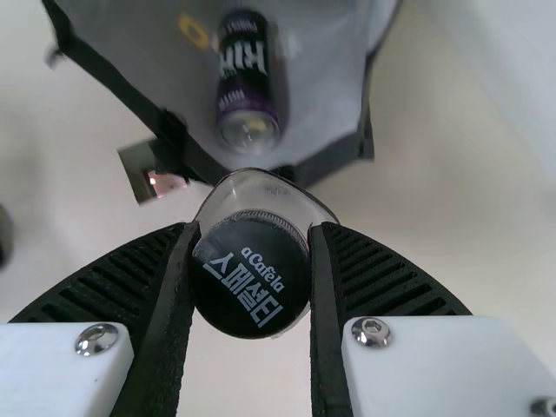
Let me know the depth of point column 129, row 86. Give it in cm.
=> Around 23 cm
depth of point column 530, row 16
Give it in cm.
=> Around 34 cm
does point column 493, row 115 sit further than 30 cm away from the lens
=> Yes
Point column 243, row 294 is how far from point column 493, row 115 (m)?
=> Around 0.44 m
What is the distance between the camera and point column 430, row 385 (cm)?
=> Around 5 cm
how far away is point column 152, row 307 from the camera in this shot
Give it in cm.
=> Around 8 cm
